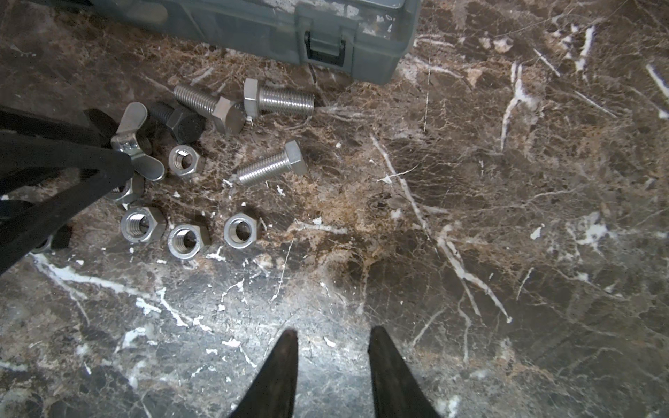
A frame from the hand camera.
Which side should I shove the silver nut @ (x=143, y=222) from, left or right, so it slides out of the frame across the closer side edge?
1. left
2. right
2

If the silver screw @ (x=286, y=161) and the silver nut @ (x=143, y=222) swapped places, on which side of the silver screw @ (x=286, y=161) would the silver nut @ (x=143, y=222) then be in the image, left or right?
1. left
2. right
2

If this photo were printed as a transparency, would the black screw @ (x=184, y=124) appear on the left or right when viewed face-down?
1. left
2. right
2

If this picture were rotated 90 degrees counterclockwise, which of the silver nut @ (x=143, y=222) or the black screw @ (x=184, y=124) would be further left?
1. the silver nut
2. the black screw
2

